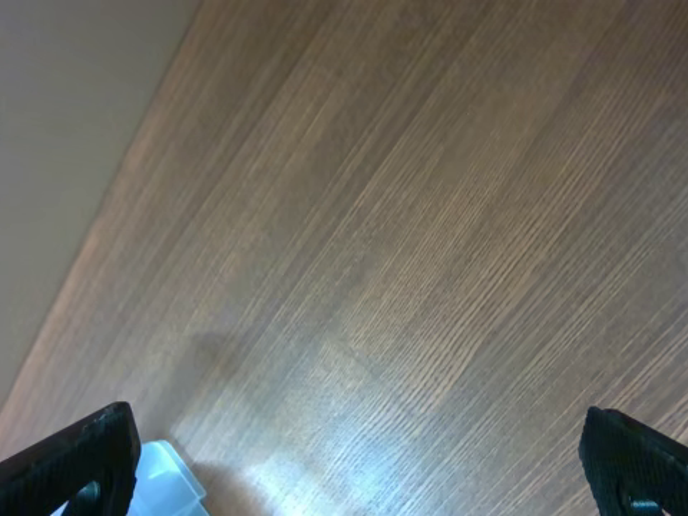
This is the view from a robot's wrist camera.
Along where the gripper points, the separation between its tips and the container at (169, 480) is 8.1 in.
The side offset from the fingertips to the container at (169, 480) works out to 6.9 in to the left.
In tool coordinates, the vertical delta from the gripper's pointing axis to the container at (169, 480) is 10.6 in down.
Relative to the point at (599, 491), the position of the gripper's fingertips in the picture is higher.
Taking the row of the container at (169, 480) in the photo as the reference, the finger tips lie above it.
